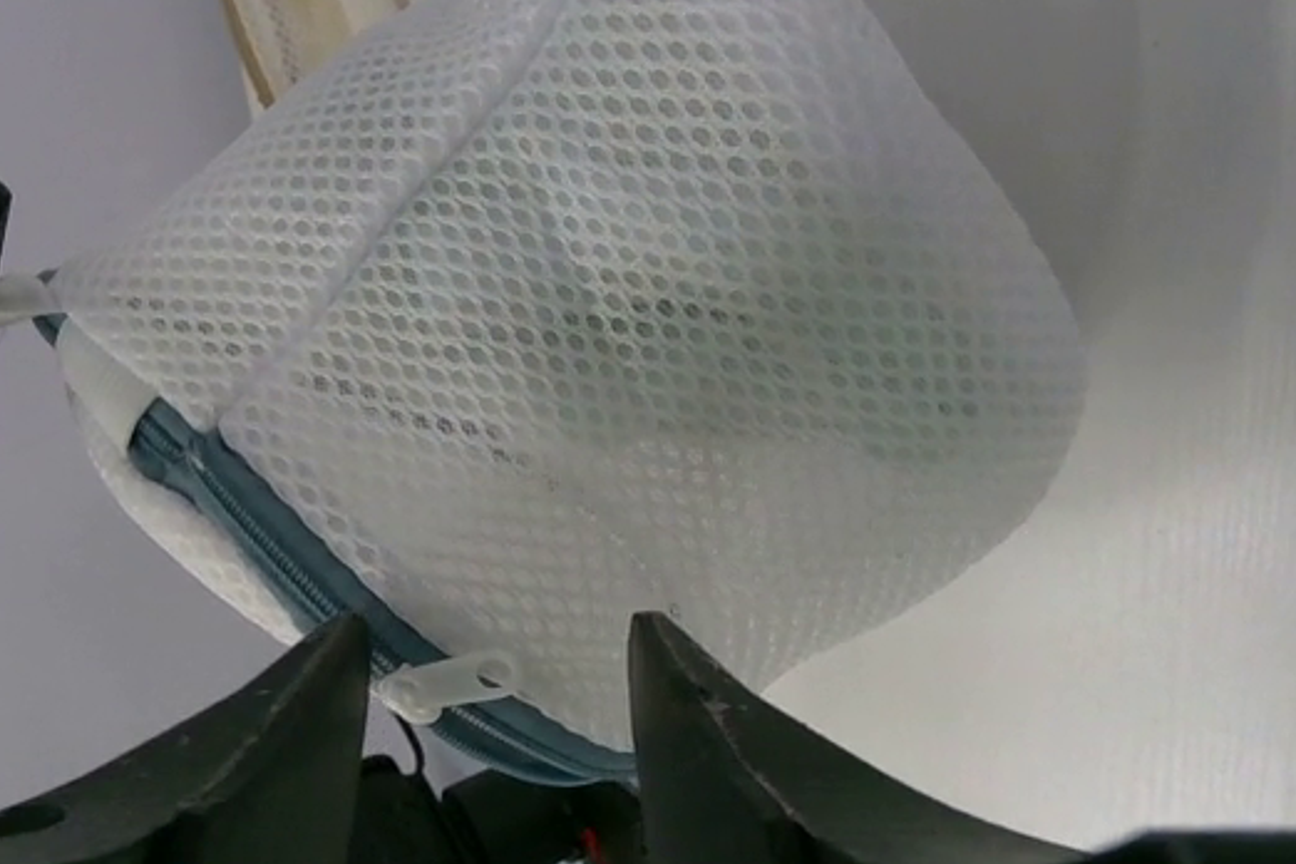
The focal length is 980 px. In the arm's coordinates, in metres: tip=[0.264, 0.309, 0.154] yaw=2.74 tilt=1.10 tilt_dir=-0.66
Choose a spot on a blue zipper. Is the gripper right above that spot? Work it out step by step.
Blue zipper: pixel (502, 733)
Going straight down, the gripper lands at: (608, 583)
Gap right in the image ≈ 0.001 m
Gap up in the image ≈ -0.025 m
Image right, in the arm's axes = (cos(yaw), sin(yaw)) = (cos(2.74), sin(2.74)) = (-0.920, 0.391)
Image up, in the arm's axes = (-sin(yaw), cos(yaw)) = (-0.391, -0.920)
Move = gap right · image right + gap up · image up = 0.001 · (-0.920, 0.391) + (-0.025) · (-0.391, -0.920) = (0.009, 0.023) m
Goal = tip + move = (0.264, 0.309) + (0.009, 0.023) = (0.273, 0.332) m
Distance to move = √(0.009² + 0.023²) = 0.025 m
Lined up (within 0.02 m)? 0.025 ≥ 0.02, so no
